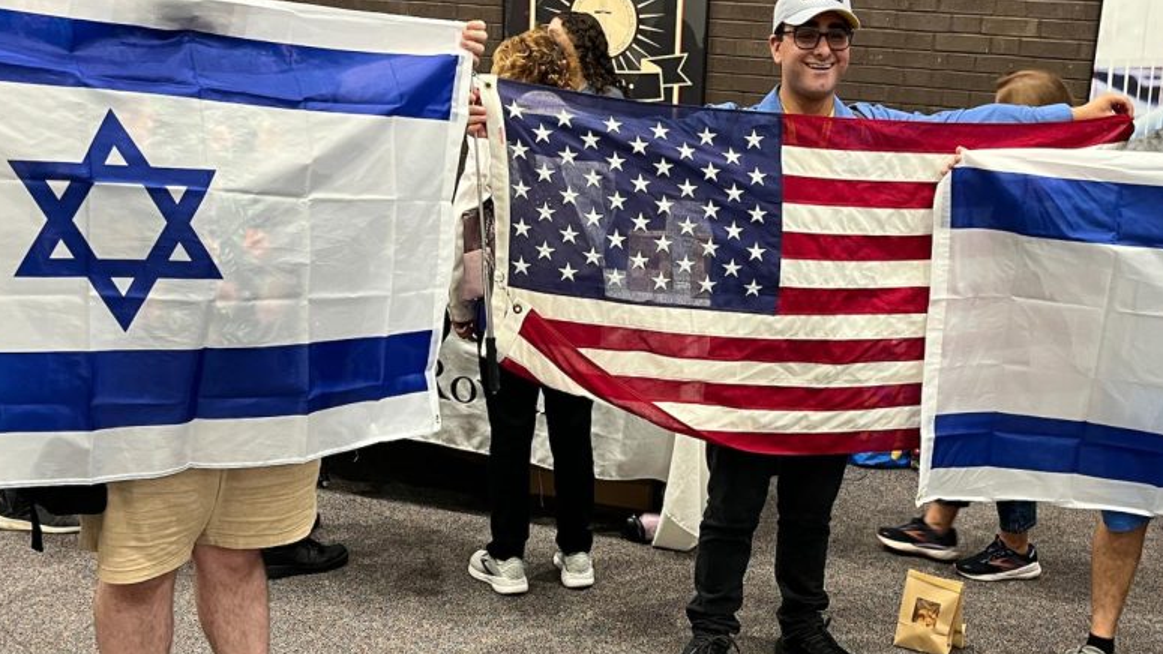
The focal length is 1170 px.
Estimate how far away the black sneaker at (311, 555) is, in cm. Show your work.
Edge pixels: (263, 562), (348, 549)
Physical span across the line of sight ≈ 24.8 cm
Apparent span = √((348 - 263)² + (562 - 549)²) = 86 px
Depth = focal length × physical span / apparent span = 1170 × 24.8 / 86 = 337.4 cm
